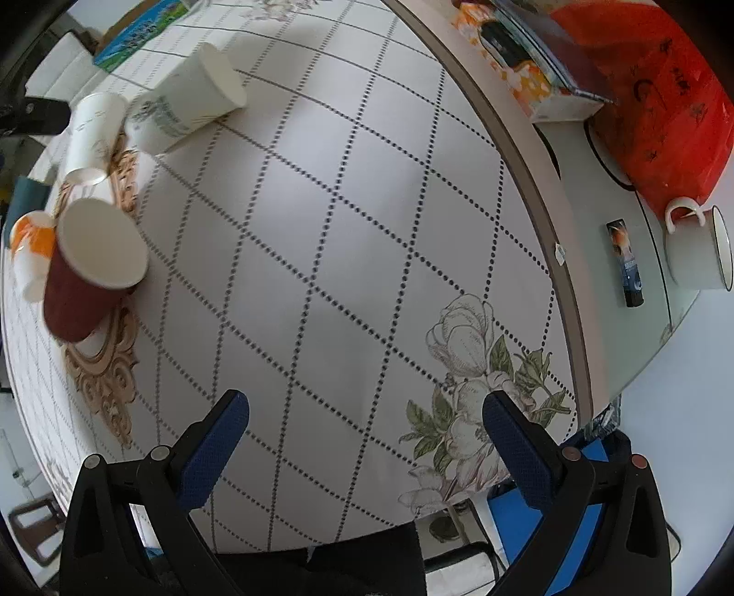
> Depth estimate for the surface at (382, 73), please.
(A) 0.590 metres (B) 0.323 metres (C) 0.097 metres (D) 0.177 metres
(D)
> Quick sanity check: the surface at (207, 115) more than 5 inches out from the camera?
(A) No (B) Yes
(B)
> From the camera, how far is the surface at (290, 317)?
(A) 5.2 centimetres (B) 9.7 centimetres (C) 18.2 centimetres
(C)
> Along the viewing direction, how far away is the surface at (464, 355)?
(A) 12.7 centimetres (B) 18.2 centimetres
(B)
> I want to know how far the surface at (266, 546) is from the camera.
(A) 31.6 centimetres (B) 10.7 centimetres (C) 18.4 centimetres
(C)
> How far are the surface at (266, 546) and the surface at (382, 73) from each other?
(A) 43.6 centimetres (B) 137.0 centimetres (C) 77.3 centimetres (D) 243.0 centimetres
(A)
